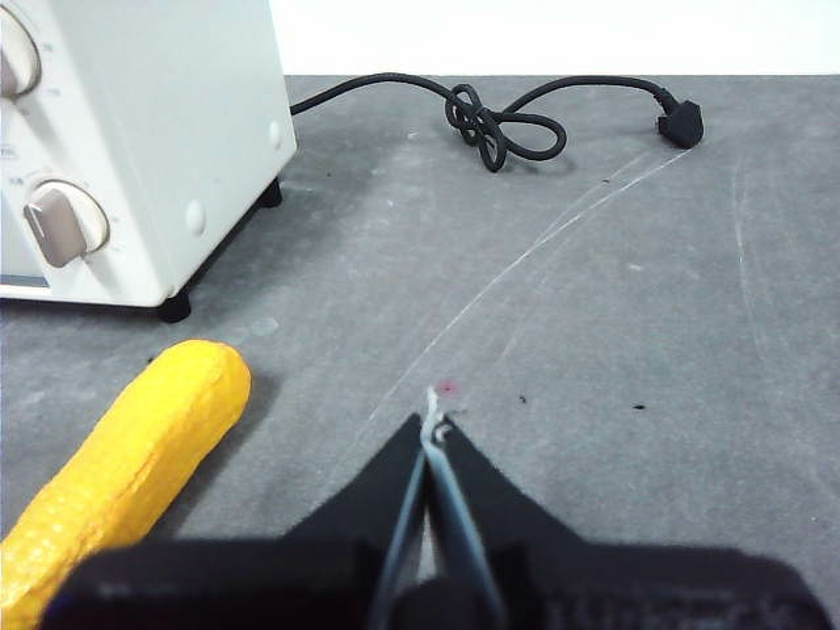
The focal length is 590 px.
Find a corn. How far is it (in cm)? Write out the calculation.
Position in the image: (125, 460)
Opposite edges: (75, 454), (157, 522)
Apparent span = √((157 − 75)² + (522 − 454)²) = 107 px
Physical span ≈ 3.9 cm
Depth = focal length × physical span / apparent span = 590 × 3.9 / 107 = 21.5 cm
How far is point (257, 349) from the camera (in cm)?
31.8
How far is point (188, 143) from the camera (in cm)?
30.9
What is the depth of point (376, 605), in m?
0.071
